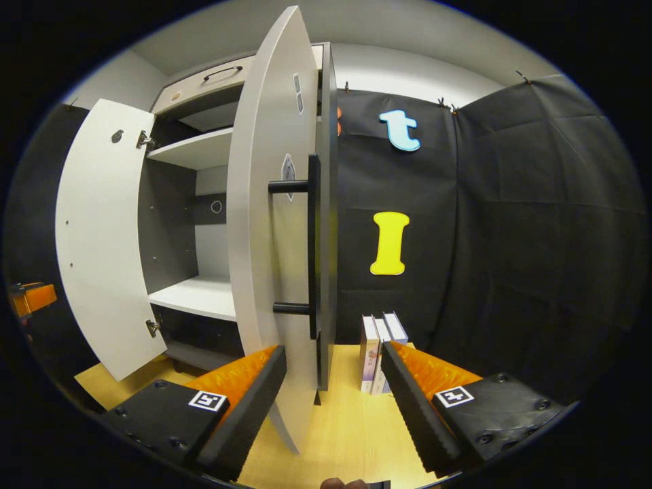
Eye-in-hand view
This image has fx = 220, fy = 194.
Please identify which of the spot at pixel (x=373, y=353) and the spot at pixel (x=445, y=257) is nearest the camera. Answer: The spot at pixel (x=373, y=353).
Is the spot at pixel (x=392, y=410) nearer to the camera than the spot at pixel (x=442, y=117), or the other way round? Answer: The spot at pixel (x=392, y=410).
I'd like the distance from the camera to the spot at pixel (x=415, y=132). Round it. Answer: 88 cm.
